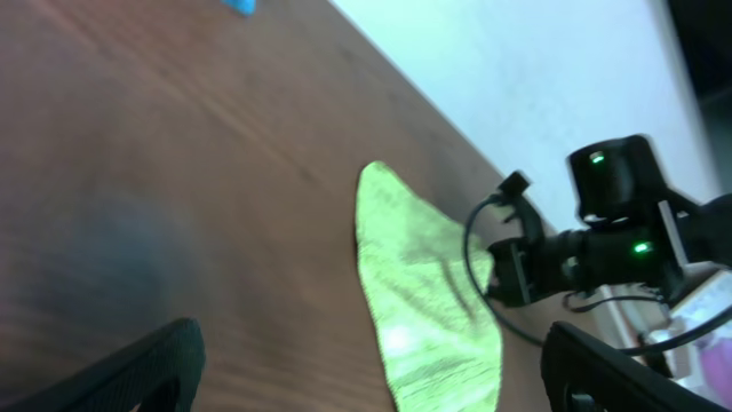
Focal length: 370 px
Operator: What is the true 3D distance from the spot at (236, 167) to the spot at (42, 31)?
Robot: 12.9 cm
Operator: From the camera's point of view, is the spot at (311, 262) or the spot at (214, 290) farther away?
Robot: the spot at (311, 262)
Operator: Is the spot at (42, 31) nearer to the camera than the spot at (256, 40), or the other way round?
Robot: the spot at (42, 31)
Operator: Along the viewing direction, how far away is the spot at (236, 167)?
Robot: 27.2 cm
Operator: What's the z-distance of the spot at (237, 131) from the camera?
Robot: 28.9 cm
